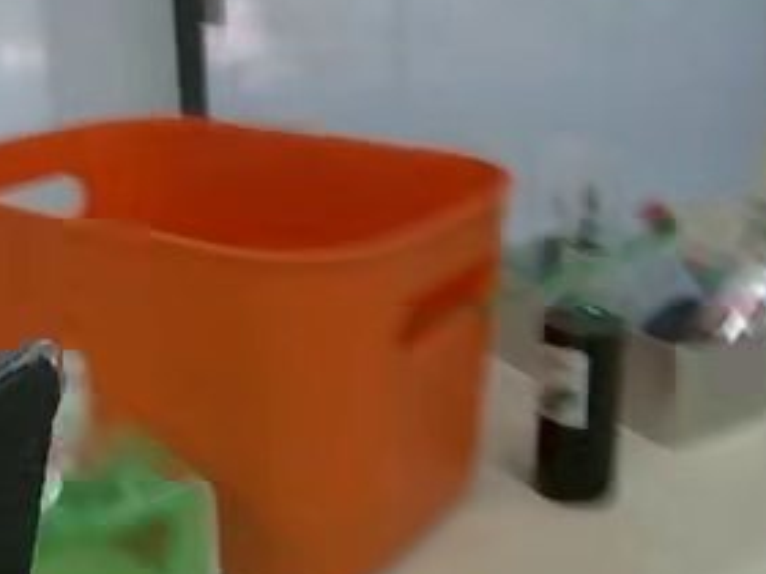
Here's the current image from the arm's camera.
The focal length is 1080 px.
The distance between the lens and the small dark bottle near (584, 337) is 45 centimeters.
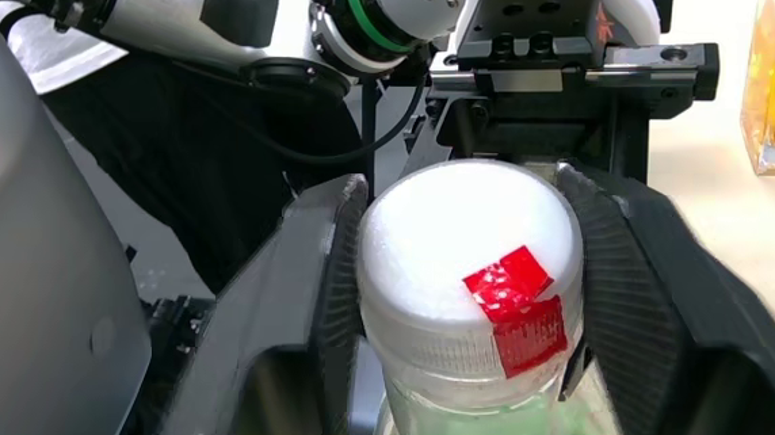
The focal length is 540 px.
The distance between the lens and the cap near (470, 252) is 8 centimeters.
